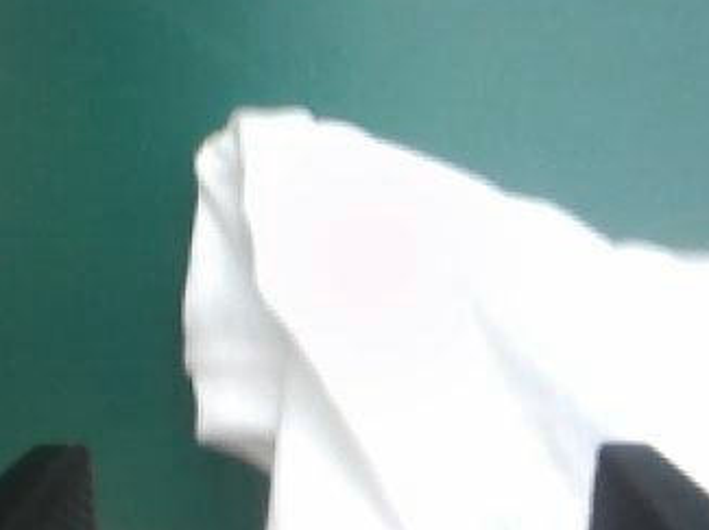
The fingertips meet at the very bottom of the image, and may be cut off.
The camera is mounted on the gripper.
Q1. The whole T-shirt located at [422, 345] — depth?
A1. 11 inches

Q2. Say whether the arm needs to shift left or right to align with the whole T-shirt.
A2. right

